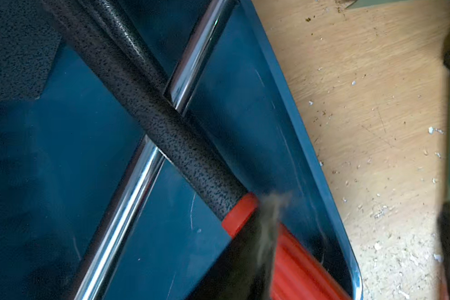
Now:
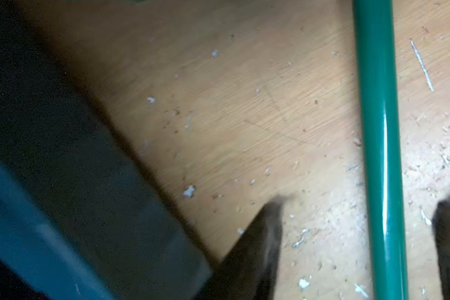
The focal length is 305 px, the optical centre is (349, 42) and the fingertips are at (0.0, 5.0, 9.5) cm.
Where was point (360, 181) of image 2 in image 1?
[424, 178]
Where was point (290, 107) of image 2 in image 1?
[389, 122]
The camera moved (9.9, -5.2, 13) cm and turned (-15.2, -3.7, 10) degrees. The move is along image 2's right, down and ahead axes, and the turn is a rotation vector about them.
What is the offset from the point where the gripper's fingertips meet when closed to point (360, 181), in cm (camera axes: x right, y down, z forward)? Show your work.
In image 1: (424, 178)
Lens distortion: small
With the camera's turn undone = (424, 178) rotated by (15.2, 3.7, -10) degrees = (454, 76)
Disparity in y = 76 - 181 = -105 px
Pixels from centre = 76 - 42 = 34 px
Depth = (focal length * move down - pixels from centre * move ahead) / disparity = (305 * (-5.2) - 34 * 13) / (-105) = (-1586 - 442) / (-105) = -2028 / (-105) = 19.3 cm
Right of the camera: about 0.7 cm
Down from the camera: about 8.2 cm
Offset = (right, down, depth) - fingertips = (0.7, 8.2, 19.3) - (0.0, 5.0, 9.5) = (0.7, 3.2, 9.8) cm
Between the fingers? no
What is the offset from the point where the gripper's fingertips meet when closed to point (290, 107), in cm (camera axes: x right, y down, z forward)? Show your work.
In image 1: (389, 122)
Lens distortion: small
With the camera's turn undone = (389, 122) rotated by (15.2, 3.7, -10) degrees = (414, 30)
Disparity in x = 414 - 290 = 124 px
Pixels from centre = 414 - 349 = 65 px
Depth = (focal length * move right - pixels from centre * move ahead) / disparity = (305 * 9.9 - 65 * 13) / 124 = (3019.5 - 845) / 124 = 2174.5 / 124 = 17.5 cm
Right of the camera: about -3.4 cm
Down from the camera: about 3.5 cm
Offset = (right, down, depth) - fingertips = (-3.4, 3.5, 17.5) - (0.0, 5.0, 9.5) = (-3.4, -1.5, 8.0) cm
Between the fingers? no
